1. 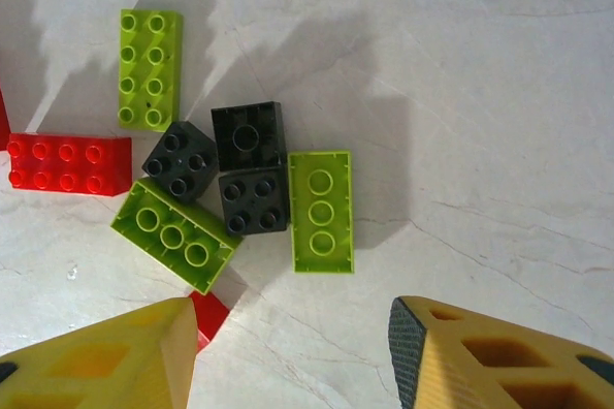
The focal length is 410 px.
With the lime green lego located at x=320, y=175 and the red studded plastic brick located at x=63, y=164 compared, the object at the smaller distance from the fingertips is the lime green lego.
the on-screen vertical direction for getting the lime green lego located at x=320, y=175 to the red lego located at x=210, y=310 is down
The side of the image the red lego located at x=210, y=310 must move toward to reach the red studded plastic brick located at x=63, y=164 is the left.
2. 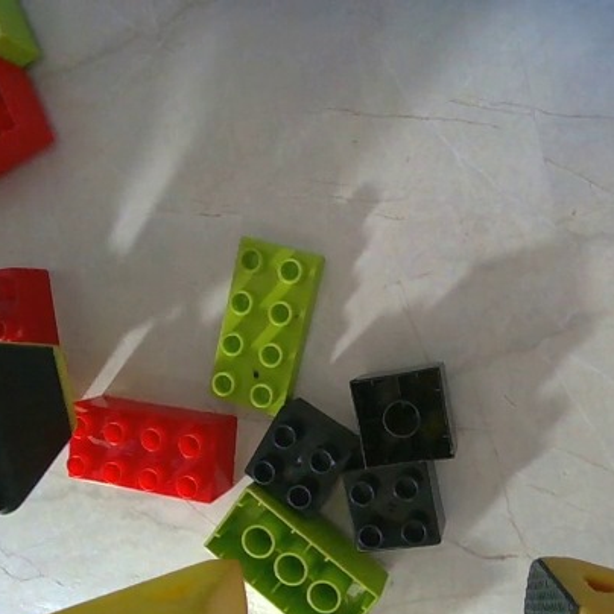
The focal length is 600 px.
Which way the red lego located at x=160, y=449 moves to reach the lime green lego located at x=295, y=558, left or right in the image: right.
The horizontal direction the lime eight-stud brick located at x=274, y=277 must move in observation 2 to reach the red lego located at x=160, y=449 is left.
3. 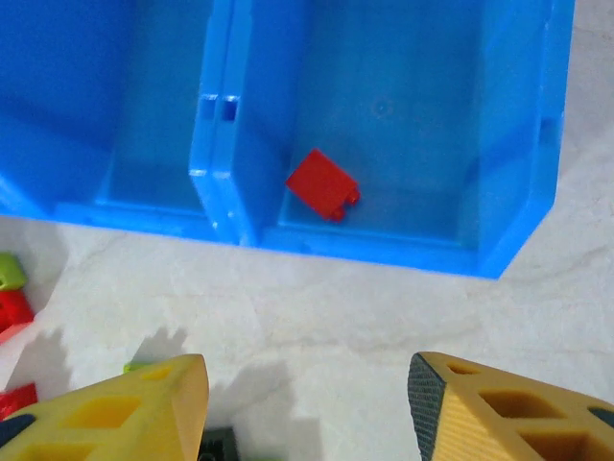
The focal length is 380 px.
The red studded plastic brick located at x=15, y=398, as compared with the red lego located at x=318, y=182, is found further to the left in the image.
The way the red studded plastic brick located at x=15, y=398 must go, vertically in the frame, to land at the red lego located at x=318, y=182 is up.
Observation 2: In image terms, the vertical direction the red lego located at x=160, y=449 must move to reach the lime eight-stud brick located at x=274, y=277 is up.
